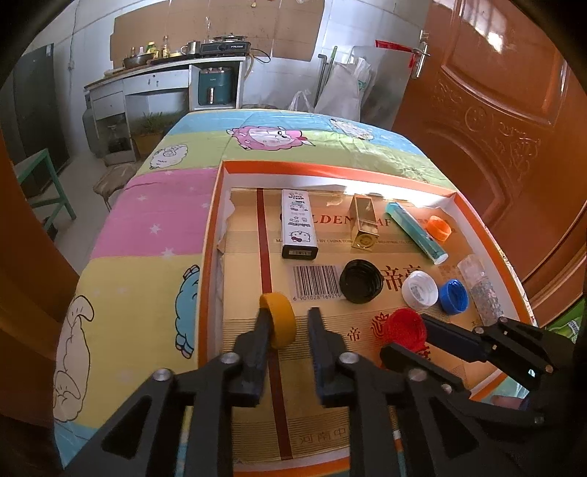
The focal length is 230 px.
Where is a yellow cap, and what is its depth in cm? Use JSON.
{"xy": [279, 319], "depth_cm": 10.7}
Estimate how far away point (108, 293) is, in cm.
12.2
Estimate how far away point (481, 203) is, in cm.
47.3
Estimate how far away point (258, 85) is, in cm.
141.3
